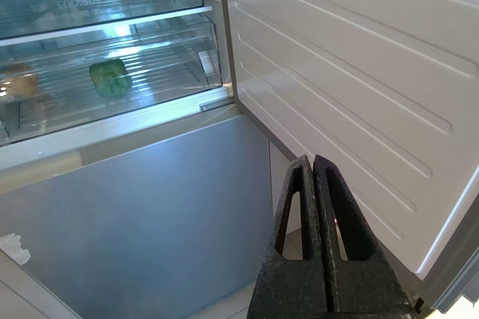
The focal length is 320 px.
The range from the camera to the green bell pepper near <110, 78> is twenty-five inches.
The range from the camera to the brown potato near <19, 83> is twenty-two inches.
